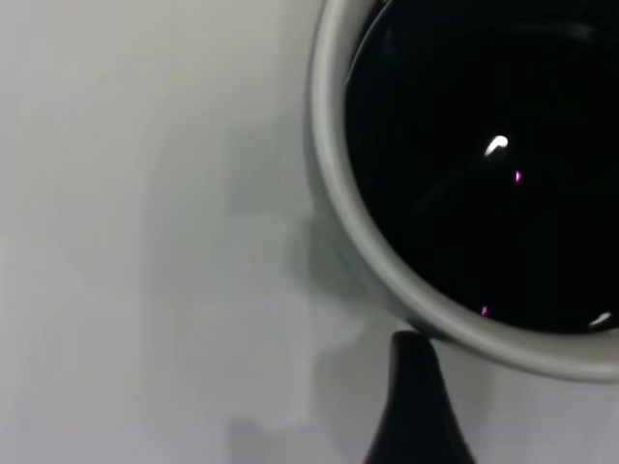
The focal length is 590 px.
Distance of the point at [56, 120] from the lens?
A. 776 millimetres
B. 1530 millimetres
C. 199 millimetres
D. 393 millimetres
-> C
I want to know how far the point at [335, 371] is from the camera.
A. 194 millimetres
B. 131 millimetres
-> A
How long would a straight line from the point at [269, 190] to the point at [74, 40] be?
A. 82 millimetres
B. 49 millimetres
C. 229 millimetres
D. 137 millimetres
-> A
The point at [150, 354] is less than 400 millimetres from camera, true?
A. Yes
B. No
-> A
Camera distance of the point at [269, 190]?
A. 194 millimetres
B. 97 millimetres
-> A
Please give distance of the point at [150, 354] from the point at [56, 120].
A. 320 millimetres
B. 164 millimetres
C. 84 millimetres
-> C
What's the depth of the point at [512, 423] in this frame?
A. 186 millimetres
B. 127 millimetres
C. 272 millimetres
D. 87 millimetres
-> A
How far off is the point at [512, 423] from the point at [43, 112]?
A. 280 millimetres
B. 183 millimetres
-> B
